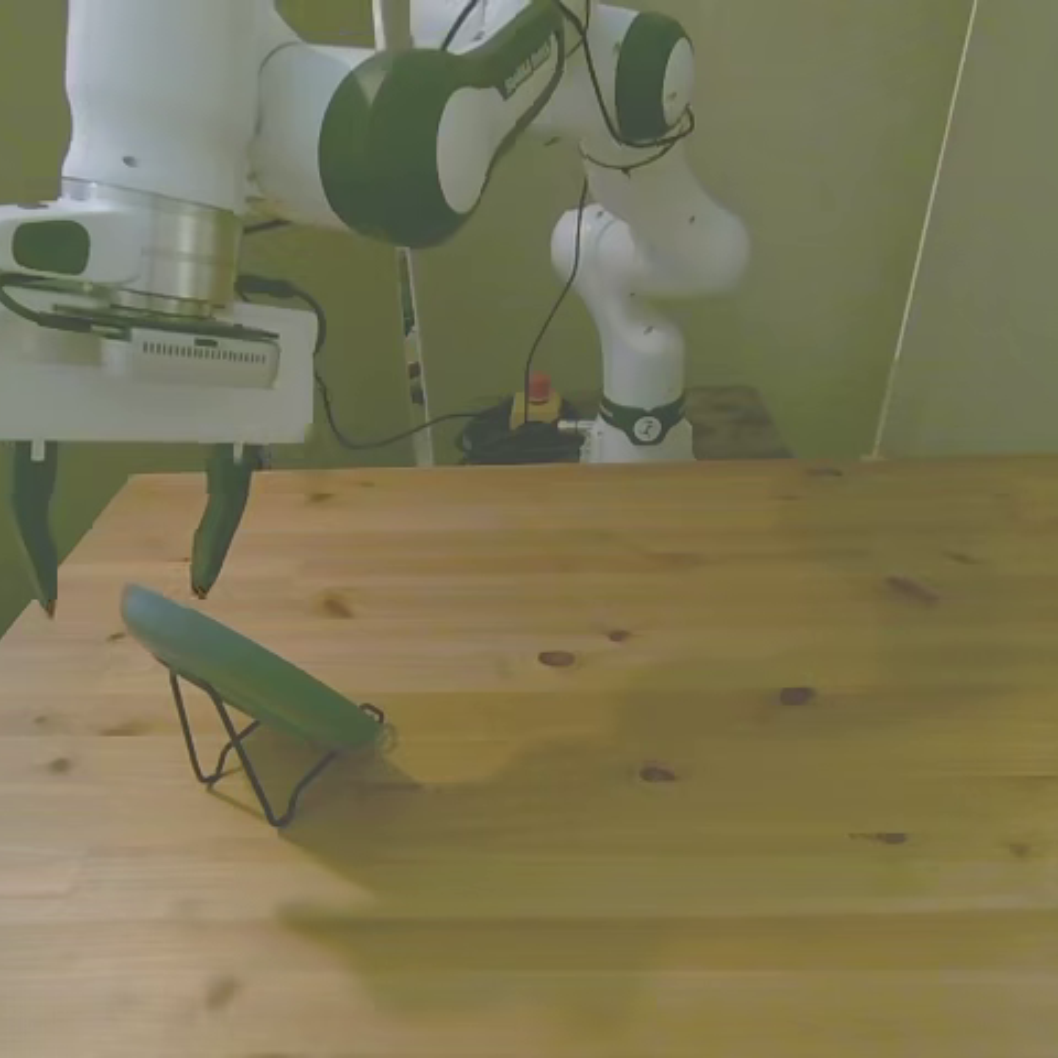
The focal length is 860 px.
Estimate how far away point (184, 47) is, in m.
0.389
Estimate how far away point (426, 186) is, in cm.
43.6
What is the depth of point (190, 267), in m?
0.421
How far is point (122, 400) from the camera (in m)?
0.443
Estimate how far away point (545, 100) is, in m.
0.557
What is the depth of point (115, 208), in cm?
40.0
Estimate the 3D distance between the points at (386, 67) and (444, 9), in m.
0.212
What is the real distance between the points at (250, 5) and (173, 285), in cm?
13.8
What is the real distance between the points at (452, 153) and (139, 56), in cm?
14.7
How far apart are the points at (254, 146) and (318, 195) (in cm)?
4.3
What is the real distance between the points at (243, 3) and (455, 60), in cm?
10.4
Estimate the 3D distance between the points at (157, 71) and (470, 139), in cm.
15.0
